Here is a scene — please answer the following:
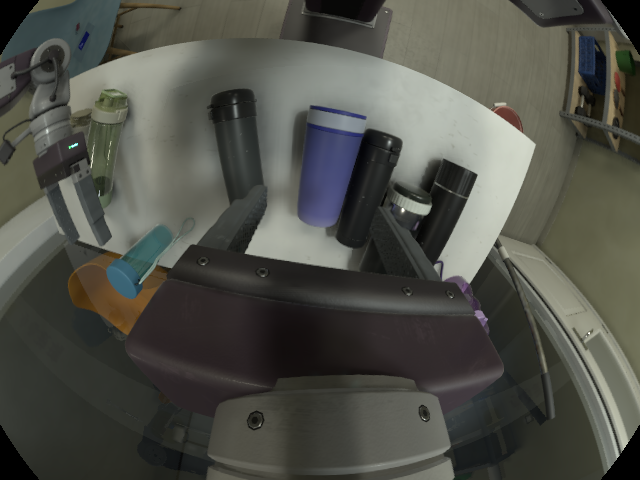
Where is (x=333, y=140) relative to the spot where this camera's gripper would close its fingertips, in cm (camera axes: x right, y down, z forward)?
(1.6, -9.9, 7.7)

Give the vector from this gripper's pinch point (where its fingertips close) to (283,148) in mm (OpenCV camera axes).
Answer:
(-60, -123, 155)

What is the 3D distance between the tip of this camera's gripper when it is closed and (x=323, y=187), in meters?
0.125

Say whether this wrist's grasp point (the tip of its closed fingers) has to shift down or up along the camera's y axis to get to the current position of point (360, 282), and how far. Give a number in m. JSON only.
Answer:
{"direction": "down", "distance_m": 0.041}

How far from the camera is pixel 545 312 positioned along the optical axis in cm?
60.7

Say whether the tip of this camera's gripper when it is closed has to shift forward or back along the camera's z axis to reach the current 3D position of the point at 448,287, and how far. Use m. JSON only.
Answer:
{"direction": "back", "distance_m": 0.104}

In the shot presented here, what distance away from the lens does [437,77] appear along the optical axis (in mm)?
808

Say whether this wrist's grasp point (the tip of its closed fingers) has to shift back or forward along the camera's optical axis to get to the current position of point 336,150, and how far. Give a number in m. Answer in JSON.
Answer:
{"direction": "forward", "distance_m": 0.085}

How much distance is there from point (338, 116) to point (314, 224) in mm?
162

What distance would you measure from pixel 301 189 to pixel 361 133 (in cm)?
11.9

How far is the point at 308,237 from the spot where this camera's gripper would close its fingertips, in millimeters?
247

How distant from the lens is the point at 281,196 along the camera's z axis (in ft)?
1.260

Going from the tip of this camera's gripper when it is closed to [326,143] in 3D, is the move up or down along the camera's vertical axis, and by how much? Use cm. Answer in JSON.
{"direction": "up", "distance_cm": 9.6}

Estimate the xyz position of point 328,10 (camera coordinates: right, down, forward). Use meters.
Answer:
(0.029, -0.790, 0.473)

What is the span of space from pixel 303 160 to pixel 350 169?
0.221 feet

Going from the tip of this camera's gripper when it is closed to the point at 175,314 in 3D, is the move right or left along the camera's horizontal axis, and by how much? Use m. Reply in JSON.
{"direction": "left", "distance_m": 0.037}

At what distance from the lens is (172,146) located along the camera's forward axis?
32.3cm

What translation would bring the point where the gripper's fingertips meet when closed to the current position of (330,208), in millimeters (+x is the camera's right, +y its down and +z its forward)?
(15, -20, 139)

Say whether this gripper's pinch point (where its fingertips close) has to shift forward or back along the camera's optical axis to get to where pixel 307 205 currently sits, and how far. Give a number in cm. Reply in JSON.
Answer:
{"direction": "forward", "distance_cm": 14.0}

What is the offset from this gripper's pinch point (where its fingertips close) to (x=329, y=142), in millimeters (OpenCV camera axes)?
(11, -97, 79)
